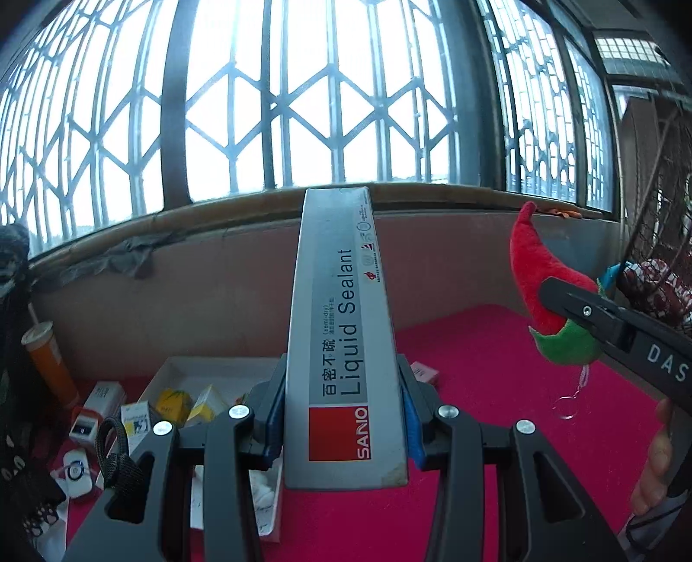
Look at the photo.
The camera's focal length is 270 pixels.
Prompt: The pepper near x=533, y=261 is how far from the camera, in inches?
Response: 5.4 in

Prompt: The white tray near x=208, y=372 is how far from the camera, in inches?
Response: 16.3 in

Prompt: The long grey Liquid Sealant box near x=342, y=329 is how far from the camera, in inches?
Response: 4.1 in

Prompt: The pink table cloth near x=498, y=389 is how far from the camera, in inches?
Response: 14.4 in

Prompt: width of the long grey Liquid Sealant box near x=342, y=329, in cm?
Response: 4.1 cm

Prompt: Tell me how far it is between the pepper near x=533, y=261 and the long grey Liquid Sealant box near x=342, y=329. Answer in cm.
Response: 12.8 cm

